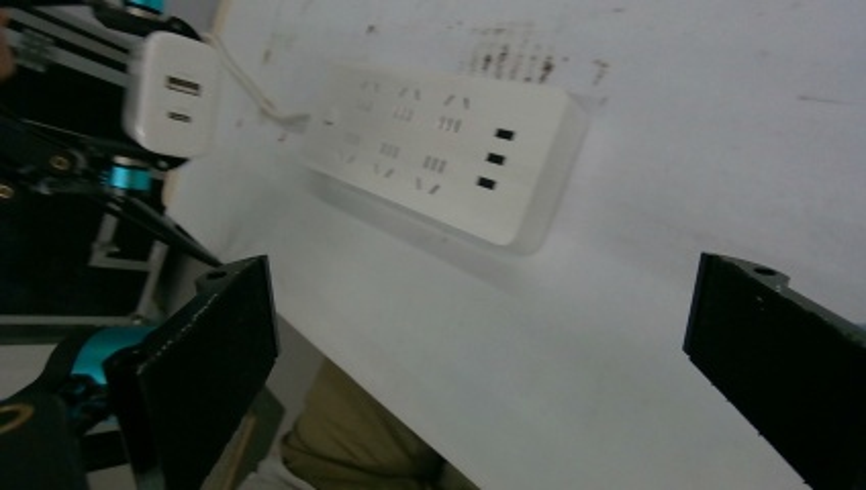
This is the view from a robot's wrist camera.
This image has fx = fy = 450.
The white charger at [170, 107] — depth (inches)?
roughly 6.9 in
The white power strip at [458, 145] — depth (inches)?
roughly 10.2 in
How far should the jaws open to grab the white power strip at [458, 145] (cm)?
roughly 8.3 cm
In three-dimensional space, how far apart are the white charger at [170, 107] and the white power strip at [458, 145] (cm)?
roughly 14.6 cm
